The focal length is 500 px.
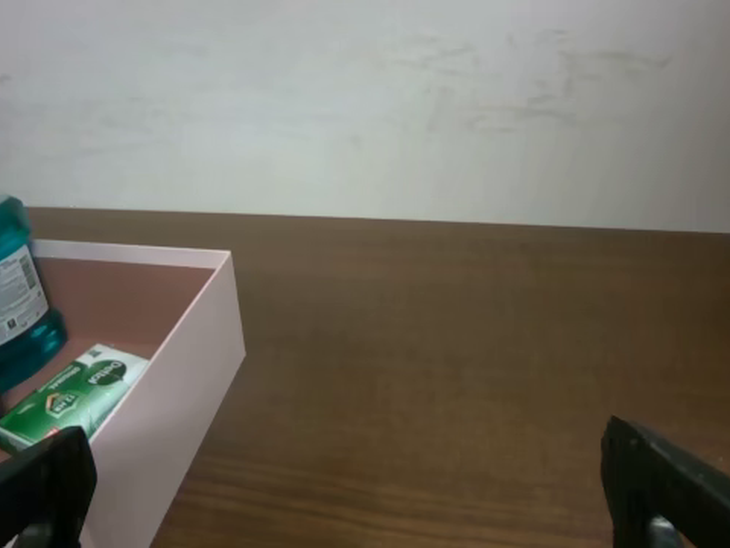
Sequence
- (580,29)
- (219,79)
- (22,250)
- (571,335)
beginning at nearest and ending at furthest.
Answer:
(22,250) < (571,335) < (580,29) < (219,79)

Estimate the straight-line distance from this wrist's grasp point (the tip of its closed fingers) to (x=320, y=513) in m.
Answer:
0.200

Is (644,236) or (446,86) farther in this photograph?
(644,236)

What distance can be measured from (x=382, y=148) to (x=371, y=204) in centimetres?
7.1

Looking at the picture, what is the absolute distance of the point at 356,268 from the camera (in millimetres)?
513

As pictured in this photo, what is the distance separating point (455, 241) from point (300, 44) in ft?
0.911

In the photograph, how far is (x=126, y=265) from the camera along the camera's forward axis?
35.7 centimetres

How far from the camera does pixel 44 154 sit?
0.620m

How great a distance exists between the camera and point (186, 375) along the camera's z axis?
0.912 ft

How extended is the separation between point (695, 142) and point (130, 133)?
2.126ft

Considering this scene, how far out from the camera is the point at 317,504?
27.4 centimetres

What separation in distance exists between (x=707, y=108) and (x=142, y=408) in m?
0.594

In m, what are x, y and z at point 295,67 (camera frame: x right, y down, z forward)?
(-0.078, -0.232, 0.548)

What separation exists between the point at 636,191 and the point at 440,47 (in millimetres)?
273

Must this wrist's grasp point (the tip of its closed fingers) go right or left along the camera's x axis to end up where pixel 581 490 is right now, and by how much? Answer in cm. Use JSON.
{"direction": "right", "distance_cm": 13.0}

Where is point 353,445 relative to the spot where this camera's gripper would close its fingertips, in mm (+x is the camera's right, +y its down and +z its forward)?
(0, 73, 216)

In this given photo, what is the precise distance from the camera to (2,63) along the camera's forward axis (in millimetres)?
569

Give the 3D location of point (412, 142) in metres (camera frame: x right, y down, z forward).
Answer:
(0.054, -0.152, 0.576)

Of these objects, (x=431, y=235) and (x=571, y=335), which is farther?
(x=431, y=235)

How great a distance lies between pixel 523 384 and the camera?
365 millimetres

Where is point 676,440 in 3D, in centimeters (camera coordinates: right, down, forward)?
(19.4, 10.4, 32.2)

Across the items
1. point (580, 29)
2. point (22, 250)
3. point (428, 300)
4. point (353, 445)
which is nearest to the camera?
point (353, 445)

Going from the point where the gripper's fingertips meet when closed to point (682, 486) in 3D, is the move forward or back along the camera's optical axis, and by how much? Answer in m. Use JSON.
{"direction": "back", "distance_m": 0.018}

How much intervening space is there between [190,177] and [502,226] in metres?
0.395

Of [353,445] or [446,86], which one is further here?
[446,86]

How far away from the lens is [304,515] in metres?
0.268

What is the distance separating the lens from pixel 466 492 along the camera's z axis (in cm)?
28.4
